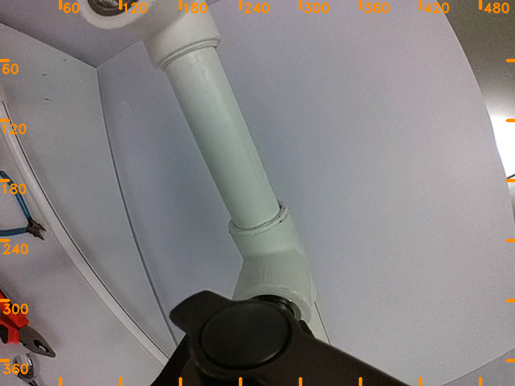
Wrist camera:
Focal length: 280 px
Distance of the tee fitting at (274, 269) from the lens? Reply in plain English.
Approximately 12.3 cm.

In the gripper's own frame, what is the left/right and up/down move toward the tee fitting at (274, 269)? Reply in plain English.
That's 1.2 cm right and 0.2 cm up.

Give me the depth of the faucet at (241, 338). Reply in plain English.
Maybe 6.6 cm.

